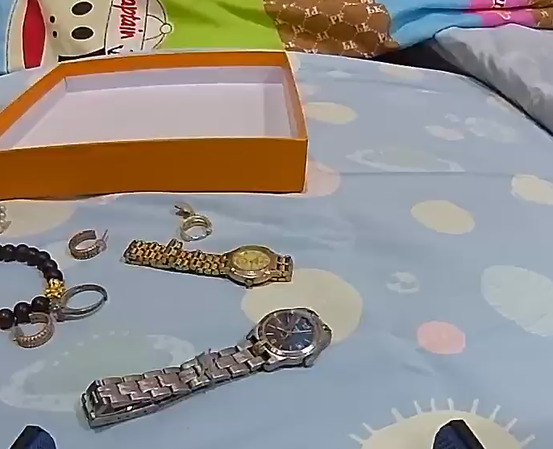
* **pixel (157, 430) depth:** 14.9 centimetres
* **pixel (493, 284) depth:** 21.6 centimetres
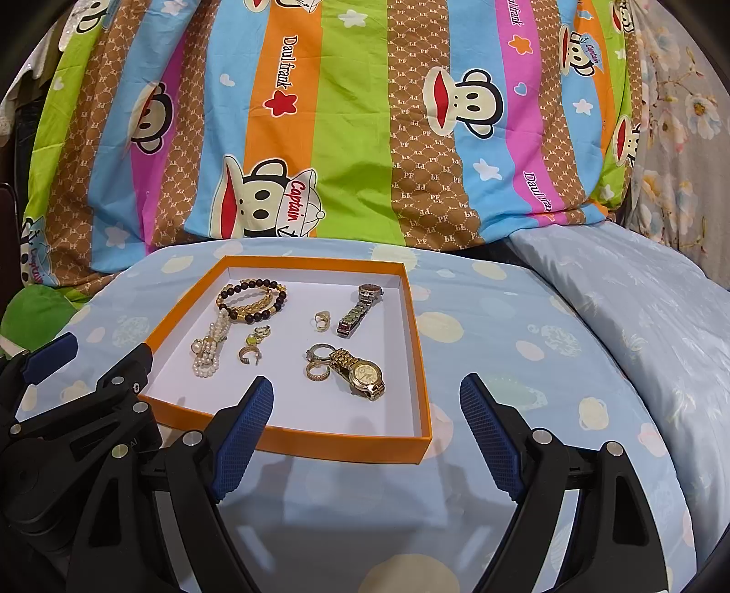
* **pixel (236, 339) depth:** 22.8 centimetres
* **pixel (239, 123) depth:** 41.4 centimetres
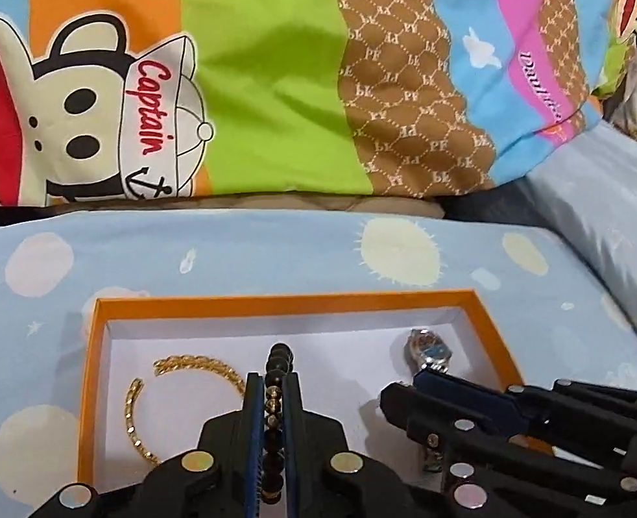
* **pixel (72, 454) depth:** 13.3 centimetres
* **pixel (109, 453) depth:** 13.7 centimetres
